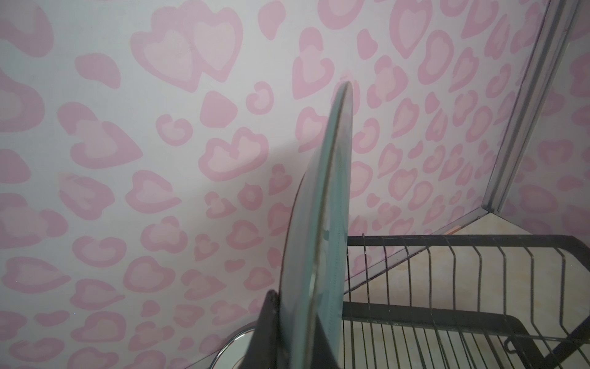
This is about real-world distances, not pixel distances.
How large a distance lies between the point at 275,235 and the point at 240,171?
0.452ft

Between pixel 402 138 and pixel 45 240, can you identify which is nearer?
pixel 45 240

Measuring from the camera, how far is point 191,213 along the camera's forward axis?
12.39 inches

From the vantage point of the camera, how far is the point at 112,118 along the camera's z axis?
0.238m

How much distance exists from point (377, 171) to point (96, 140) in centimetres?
43.0

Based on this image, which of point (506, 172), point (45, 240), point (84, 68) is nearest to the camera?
point (84, 68)

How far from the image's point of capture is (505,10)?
34.1 centimetres

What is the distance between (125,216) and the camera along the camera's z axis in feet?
0.933

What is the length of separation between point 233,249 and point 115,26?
31.1 centimetres

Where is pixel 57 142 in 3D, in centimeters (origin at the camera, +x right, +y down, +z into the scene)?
(-25.6, -4.4, 23.0)

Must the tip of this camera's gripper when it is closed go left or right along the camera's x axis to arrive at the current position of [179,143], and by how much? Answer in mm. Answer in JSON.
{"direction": "left", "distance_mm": 140}

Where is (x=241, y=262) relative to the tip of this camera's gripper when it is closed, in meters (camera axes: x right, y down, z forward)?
(-0.083, 0.085, 0.290)

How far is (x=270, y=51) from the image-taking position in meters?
0.263

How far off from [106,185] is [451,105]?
575 mm

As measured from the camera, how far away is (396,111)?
1.177 ft

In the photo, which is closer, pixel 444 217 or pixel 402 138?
pixel 402 138

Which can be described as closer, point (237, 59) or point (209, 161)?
point (237, 59)

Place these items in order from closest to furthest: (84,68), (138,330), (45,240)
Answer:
(84,68) < (45,240) < (138,330)

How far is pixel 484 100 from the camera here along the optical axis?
413mm

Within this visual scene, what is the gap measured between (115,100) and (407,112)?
1.410ft

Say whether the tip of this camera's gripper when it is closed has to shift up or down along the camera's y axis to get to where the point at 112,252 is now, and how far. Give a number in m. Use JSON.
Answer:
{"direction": "down", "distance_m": 0.041}

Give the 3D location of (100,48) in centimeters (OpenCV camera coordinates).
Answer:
(-19.2, -13.1, 21.2)

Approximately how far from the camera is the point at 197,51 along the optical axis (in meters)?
0.239

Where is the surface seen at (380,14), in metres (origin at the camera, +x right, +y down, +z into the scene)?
(0.129, -0.219, 0.285)

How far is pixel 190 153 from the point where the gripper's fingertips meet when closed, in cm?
24.4

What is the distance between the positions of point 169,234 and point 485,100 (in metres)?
0.629

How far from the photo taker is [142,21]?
0.703 ft
